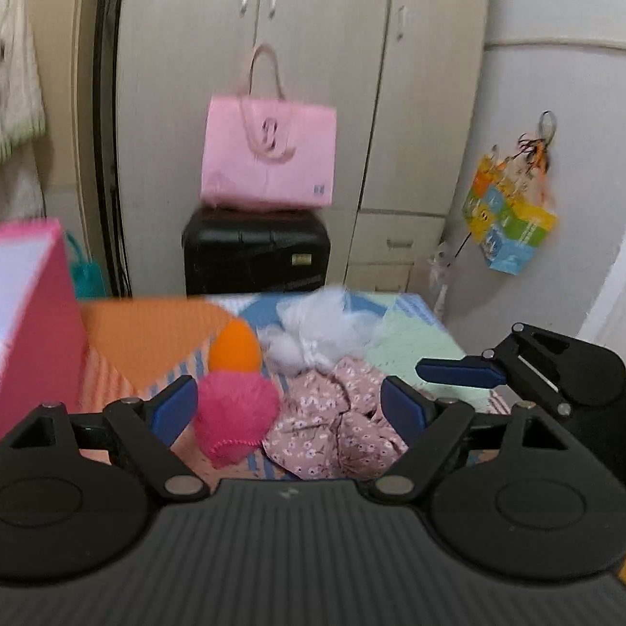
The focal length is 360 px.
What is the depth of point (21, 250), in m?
0.218
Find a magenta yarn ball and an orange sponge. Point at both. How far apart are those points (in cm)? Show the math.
Magenta yarn ball: at (237, 417), depth ~ 20.1 cm
Orange sponge: at (235, 349), depth ~ 24.1 cm
Difference across the image ~ 3.5 cm
Depth difference = 24.1 - 20.1 = 4.0 cm
Total distance = sqrt(difference across the image**2 + depth difference**2) = sqrt(3.5**2 + 4.0**2) = 5.3 cm
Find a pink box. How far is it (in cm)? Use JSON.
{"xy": [28, 328], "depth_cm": 14.9}
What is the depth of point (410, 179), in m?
1.028
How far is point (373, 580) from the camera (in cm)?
3.6
